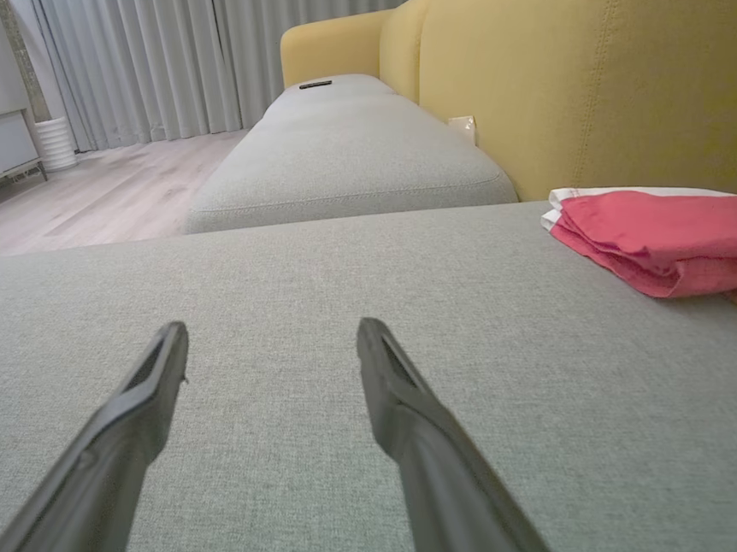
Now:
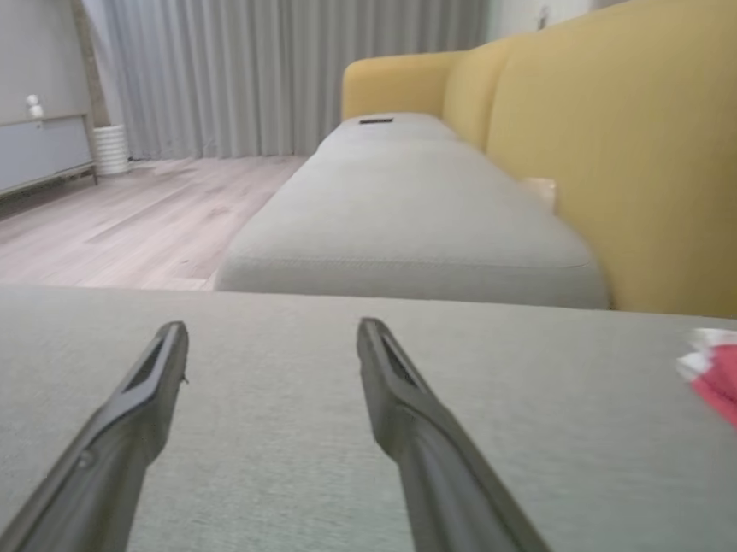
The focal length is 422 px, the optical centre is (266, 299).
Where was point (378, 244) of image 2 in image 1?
[320, 184]
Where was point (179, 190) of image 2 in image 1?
[132, 176]
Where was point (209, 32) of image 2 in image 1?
[141, 13]
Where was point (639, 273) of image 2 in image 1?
[539, 180]
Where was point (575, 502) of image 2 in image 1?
[453, 302]
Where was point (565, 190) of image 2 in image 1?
[481, 123]
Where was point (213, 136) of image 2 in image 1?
[159, 119]
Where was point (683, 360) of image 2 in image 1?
[545, 216]
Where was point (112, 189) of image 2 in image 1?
[63, 182]
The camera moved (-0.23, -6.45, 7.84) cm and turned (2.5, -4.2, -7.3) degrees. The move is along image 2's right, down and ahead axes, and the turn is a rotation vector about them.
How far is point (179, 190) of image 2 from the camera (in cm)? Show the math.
In image 1: (132, 176)
Lens distortion: small
Corrected for the turn = (132, 176) rotated by (-2.5, 4.2, 7.3) degrees = (182, 184)
Parallax in y = 184 - 190 = -6 px, too small to triangulate
Estimated depth ≈ 273.8 cm
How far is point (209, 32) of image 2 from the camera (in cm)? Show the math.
In image 1: (141, 13)
Lens distortion: small
Corrected for the turn = (141, 13) rotated by (-2.5, 4.2, 7.3) degrees = (211, 32)
Parallax in x = 211 - 209 = 2 px, too small to triangulate
Estimated depth ≈ 353.8 cm
